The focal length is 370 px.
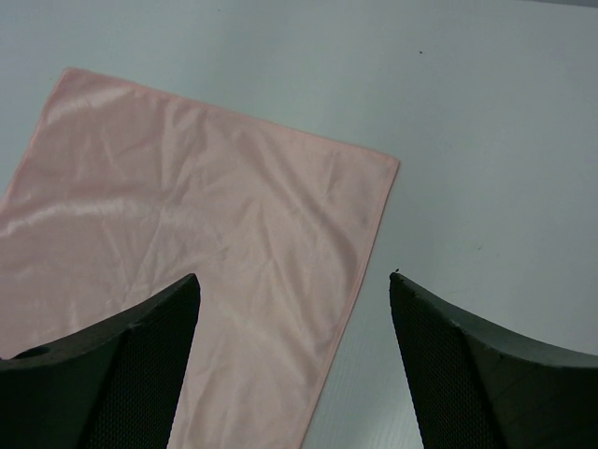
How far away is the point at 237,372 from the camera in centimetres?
37.4

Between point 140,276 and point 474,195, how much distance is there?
1.206 feet

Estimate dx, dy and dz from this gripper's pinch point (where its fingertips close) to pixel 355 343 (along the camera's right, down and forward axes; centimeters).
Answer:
(5.8, 9.4, 20.5)

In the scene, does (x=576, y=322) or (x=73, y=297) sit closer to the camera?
(x=576, y=322)

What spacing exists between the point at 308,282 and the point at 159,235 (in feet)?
0.60

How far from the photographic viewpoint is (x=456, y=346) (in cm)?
8.4

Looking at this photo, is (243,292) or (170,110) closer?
(243,292)

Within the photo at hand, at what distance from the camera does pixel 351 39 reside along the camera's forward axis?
41.3 cm

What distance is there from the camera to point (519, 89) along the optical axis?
14.26 inches

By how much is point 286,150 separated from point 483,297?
248mm

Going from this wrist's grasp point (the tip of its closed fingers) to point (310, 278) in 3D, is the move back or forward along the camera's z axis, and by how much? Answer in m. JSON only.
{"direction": "forward", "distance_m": 0.225}

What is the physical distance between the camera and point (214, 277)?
0.40 meters

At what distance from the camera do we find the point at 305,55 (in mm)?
422

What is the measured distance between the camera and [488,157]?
357 mm

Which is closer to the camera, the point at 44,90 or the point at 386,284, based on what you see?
the point at 386,284

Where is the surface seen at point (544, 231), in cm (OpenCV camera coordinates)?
(22.8, 0.6, 33.5)

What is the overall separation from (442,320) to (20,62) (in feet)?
2.18

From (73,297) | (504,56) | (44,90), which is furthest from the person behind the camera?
(44,90)

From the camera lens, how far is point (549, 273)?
328 millimetres

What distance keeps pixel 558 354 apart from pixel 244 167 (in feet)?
1.22

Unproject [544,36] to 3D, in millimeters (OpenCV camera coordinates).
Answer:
(250, -192, 366)

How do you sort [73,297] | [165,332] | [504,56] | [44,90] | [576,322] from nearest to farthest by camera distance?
[165,332], [576,322], [504,56], [73,297], [44,90]

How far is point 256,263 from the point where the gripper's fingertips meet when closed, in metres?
0.24

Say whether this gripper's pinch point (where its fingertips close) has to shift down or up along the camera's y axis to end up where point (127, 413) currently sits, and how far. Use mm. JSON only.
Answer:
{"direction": "down", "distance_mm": 23}

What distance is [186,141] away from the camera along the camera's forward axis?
43.5cm

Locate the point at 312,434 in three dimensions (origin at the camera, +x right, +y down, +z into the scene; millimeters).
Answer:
(15, 200, 348)

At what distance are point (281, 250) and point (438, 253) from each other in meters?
0.16
